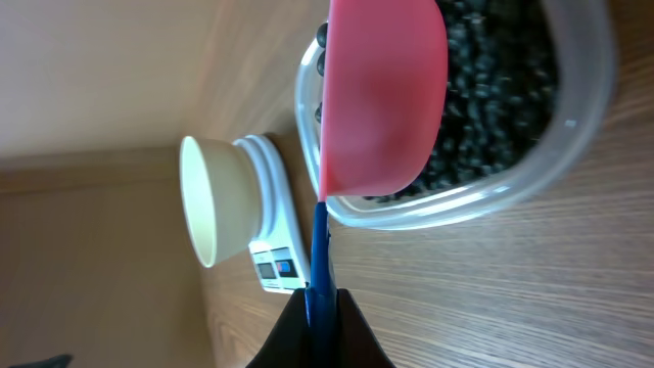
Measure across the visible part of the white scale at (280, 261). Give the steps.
Actual span ~ 21.0 cm
Edges: (249, 136), (288, 293)
Span in the image = sqrt((288 - 249)**2 + (293 - 136)**2) = 162 px
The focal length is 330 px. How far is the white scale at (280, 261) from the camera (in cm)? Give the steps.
Depth = focal length * actual span / span in the image = 330 * 21.0 / 162 = 42.8 cm
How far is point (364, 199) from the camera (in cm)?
20.1
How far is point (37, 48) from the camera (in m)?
0.548
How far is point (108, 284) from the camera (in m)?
0.972
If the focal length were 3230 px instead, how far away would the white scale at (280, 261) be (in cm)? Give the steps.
Depth = focal length * actual span / span in the image = 3230 * 21.0 / 162 = 418.7 cm
